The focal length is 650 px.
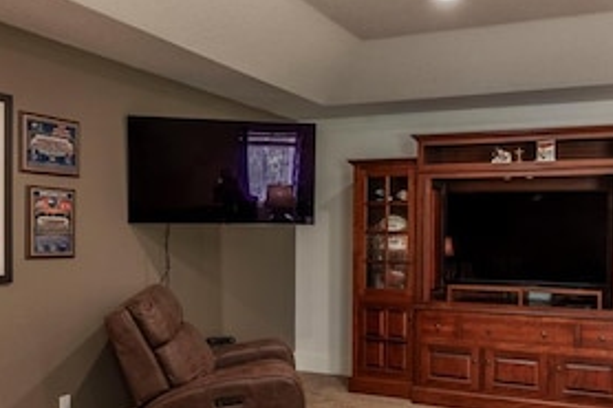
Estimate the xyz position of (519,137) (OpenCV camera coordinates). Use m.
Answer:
(1.56, -0.47, 4.63)

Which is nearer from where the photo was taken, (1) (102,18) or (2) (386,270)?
(1) (102,18)

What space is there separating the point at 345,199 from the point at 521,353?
2.13 m

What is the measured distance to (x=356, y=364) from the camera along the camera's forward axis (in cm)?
523

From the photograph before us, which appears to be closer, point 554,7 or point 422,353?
point 554,7

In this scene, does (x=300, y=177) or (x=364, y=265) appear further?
(x=364, y=265)

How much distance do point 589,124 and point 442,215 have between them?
1331 mm

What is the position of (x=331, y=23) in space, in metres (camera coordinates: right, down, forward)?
(0.19, -1.19, 4.43)

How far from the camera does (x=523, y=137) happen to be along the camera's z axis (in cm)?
462

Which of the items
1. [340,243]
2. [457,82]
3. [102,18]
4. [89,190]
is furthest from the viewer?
[340,243]

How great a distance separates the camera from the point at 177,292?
454 centimetres

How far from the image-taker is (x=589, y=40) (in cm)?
417

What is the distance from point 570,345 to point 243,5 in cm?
308

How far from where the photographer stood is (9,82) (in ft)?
11.4

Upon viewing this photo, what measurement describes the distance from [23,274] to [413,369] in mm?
2832

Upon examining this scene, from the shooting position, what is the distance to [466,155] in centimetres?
501

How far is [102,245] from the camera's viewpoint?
397 centimetres

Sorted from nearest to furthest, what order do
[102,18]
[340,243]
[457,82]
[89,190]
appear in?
[102,18]
[89,190]
[457,82]
[340,243]

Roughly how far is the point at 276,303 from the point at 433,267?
148 cm

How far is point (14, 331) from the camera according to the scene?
3437mm

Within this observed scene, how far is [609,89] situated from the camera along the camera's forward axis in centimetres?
448

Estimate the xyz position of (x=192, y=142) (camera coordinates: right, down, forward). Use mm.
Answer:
(-692, -375, 4219)

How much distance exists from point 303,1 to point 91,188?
66.2 inches
